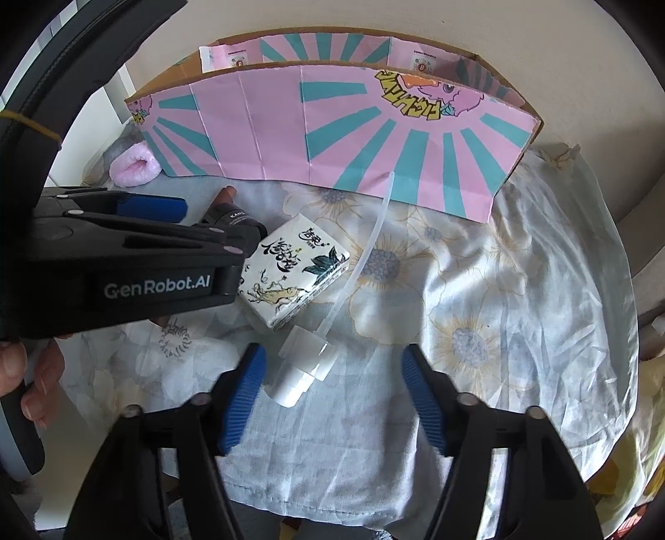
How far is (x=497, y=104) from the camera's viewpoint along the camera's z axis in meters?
0.095

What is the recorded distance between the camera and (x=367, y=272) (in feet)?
0.488

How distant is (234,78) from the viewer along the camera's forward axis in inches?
4.71

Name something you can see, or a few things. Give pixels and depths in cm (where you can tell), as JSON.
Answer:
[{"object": "box", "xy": [374, 137], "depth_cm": 14.5}, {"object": "tissue pack", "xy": [291, 274]}]

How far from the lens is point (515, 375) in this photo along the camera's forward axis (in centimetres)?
11.8

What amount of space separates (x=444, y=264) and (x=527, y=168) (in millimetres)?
212

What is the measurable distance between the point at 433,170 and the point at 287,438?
0.184 metres

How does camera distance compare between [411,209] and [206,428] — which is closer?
[206,428]

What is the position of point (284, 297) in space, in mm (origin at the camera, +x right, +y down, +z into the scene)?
(-24, 9, 127)

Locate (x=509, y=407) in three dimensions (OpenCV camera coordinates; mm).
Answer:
(104, 75, 109)

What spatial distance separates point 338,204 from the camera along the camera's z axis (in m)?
0.180

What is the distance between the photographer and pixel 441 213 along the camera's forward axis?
0.567 feet

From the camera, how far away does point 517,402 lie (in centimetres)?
11.0

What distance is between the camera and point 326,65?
106 millimetres

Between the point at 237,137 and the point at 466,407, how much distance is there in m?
0.215

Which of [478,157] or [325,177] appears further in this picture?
[325,177]

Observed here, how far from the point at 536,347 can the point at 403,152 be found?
0.522 feet

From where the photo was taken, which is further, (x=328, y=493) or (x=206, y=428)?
(x=328, y=493)
